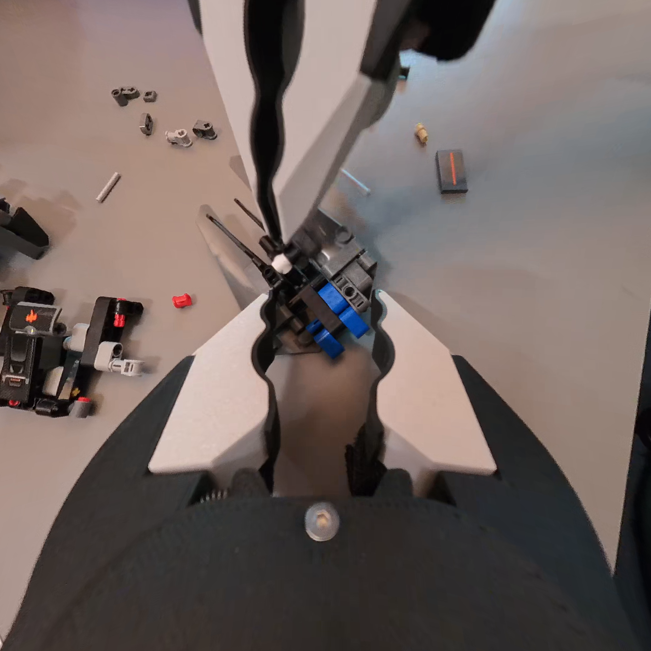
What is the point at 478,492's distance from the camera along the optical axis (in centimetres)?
5.7

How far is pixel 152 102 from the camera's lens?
214mm

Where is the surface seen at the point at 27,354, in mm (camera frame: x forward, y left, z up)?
(138, 144, -14)

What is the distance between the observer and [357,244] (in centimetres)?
14.3

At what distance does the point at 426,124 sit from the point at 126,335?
237mm

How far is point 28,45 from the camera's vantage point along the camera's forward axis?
0.782ft

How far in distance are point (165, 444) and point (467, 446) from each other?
69 millimetres

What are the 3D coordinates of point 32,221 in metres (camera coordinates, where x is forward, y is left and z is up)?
(0.169, 0.174, 0.063)

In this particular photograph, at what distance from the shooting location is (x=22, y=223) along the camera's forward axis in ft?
0.540

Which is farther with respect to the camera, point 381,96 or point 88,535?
point 381,96

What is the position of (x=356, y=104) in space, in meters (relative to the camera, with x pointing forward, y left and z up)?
(0.077, -0.009, 0.061)

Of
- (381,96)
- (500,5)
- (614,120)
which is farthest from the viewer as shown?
(500,5)

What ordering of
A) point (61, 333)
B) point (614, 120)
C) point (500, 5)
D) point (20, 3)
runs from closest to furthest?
point (61, 333)
point (614, 120)
point (500, 5)
point (20, 3)

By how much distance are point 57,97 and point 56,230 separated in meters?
0.125

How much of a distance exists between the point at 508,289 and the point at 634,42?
231mm

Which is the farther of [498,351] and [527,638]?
[498,351]

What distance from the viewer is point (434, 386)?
81 mm

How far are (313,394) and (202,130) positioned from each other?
0.193 metres

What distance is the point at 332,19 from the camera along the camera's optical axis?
68mm

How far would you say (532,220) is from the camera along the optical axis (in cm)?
17.2

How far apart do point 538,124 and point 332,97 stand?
0.649 ft

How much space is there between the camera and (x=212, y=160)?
0.643 ft

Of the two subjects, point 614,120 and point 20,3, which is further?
point 20,3
